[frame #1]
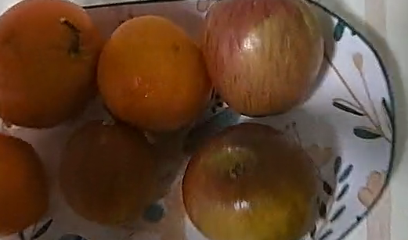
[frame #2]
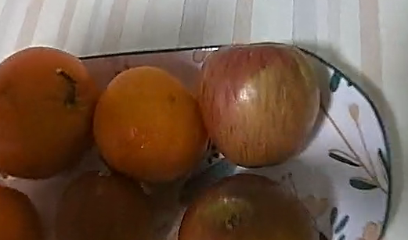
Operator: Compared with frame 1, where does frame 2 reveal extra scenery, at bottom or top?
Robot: top
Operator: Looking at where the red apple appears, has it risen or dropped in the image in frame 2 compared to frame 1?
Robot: dropped
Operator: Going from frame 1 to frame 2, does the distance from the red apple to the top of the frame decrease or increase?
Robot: increase
